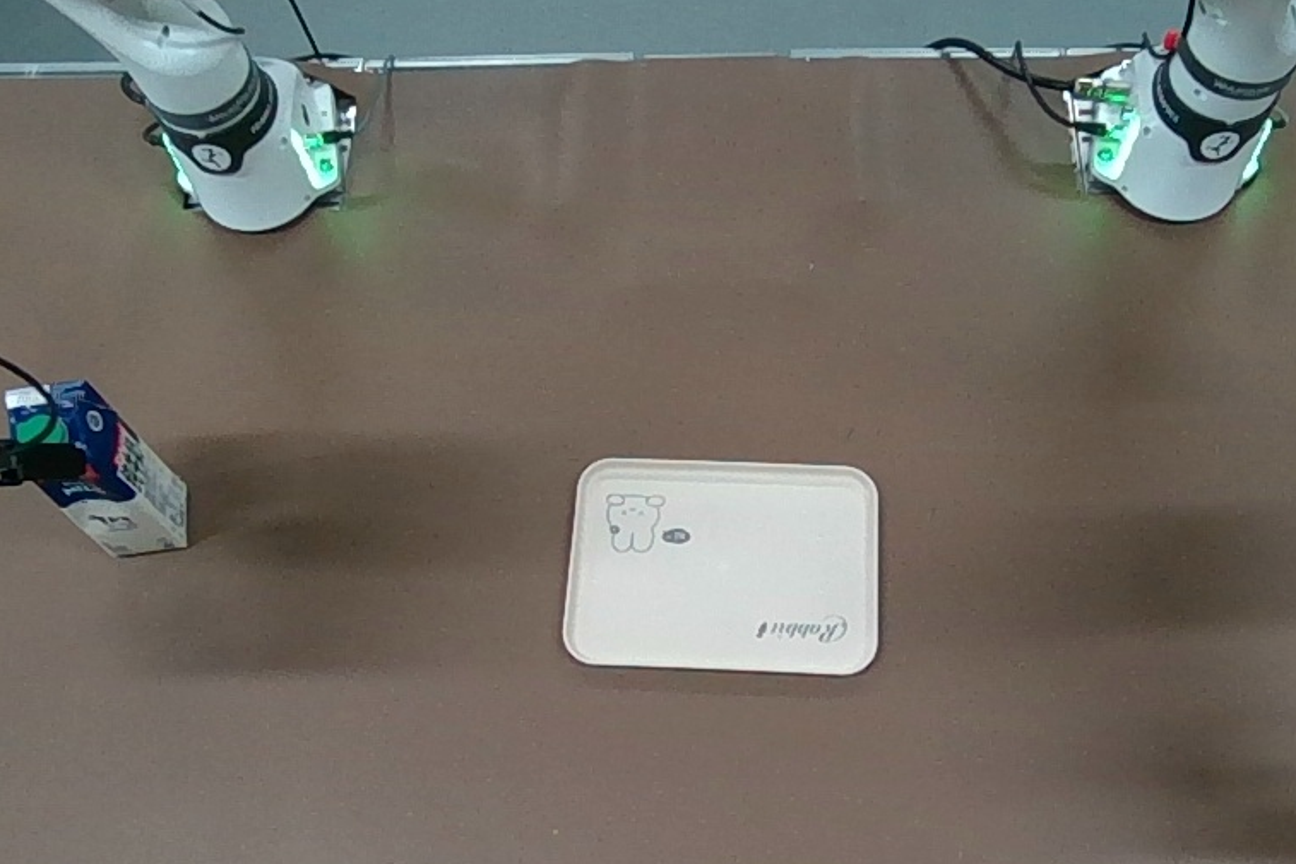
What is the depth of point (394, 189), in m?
1.301
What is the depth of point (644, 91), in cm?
133.7
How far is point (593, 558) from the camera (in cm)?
112.6
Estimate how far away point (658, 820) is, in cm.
104.6
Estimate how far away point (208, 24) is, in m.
1.071
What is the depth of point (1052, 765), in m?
1.055
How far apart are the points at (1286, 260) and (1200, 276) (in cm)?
9.9
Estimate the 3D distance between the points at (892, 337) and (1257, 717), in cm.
52.9
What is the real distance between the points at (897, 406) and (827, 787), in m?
0.410
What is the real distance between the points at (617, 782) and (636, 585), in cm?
19.4
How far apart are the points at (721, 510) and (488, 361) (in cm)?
31.0
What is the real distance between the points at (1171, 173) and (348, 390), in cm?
91.4
